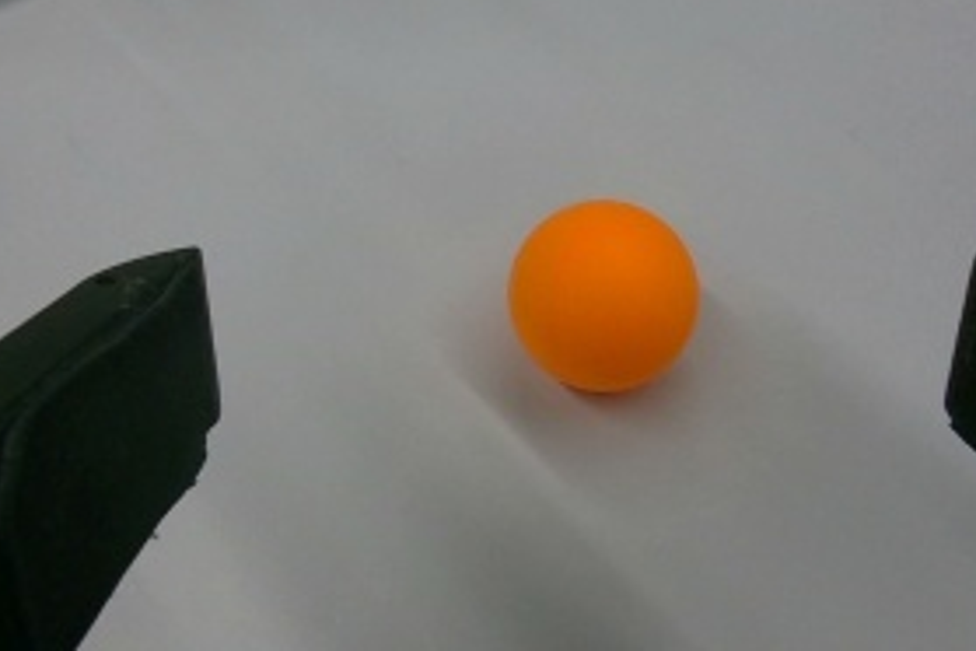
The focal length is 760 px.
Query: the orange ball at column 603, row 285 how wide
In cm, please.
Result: Looks like 3.8 cm.
